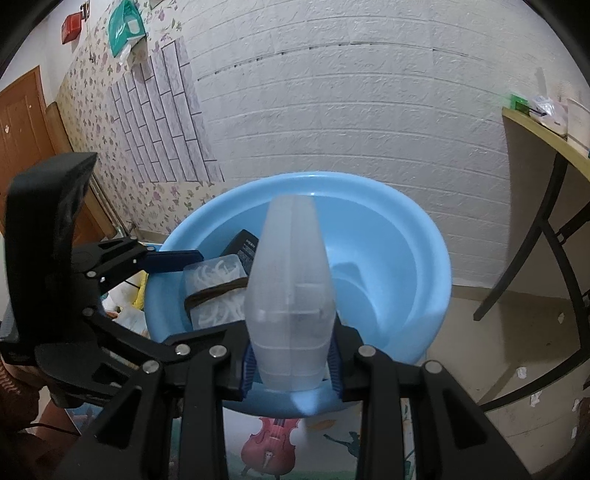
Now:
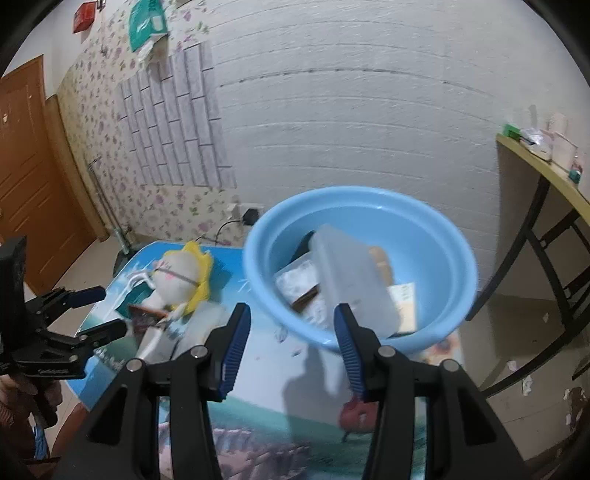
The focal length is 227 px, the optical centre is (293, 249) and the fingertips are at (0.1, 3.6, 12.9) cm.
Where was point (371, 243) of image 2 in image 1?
[330, 238]
